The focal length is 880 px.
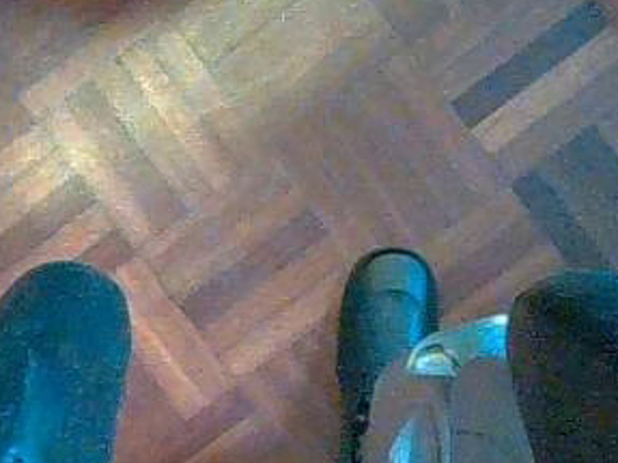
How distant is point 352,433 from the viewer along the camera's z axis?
59.0cm

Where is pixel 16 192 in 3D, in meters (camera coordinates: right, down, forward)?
(-0.224, -0.030, 0.651)

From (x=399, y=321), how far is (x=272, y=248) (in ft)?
0.372

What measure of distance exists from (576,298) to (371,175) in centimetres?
55.2

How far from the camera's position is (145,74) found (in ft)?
2.115

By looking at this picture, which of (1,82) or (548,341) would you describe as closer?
(548,341)

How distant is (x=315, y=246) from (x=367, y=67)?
0.444ft

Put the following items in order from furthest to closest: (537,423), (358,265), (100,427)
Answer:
(358,265) → (537,423) → (100,427)

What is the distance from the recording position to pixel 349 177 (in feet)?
2.108

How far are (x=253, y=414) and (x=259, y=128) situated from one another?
21.4cm

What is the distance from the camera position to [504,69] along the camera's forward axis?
0.638 metres

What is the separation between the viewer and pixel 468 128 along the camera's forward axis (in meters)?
0.640

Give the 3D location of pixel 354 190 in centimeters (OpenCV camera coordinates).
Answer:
(3.2, -3.0, 64.3)

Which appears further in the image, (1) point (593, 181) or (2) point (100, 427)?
(1) point (593, 181)

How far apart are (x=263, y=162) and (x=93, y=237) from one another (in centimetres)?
14.1

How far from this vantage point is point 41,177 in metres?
0.650

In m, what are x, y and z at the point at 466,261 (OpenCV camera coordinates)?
(0.113, 0.022, 0.644)

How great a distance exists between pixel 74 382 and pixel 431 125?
0.583 m

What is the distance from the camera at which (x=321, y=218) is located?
2.114ft

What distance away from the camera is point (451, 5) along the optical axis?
0.636 meters

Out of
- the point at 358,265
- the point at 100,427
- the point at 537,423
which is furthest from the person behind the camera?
the point at 358,265

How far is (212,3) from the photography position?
0.641m
